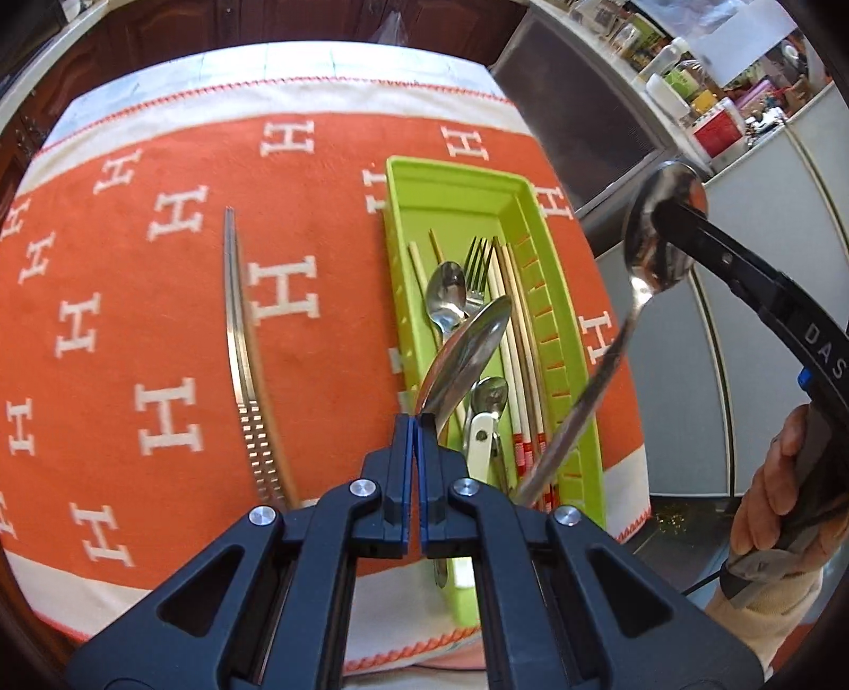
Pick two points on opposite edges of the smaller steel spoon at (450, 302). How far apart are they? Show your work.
Actual size ≈ 2.7 cm
Edge pixels: (425, 302), (466, 302)
Size in pixels = 466 − 425 = 41 px
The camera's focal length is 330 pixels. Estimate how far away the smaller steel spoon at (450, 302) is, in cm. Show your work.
Depth = focal length × actual size ÷ size in pixels = 330 × 2.7 ÷ 41 = 21.7 cm
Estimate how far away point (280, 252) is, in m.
0.207
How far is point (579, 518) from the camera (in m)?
0.063
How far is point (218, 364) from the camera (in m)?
0.176
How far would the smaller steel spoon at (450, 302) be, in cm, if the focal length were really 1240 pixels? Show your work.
Depth = focal length × actual size ÷ size in pixels = 1240 × 2.7 ÷ 41 = 81.7 cm
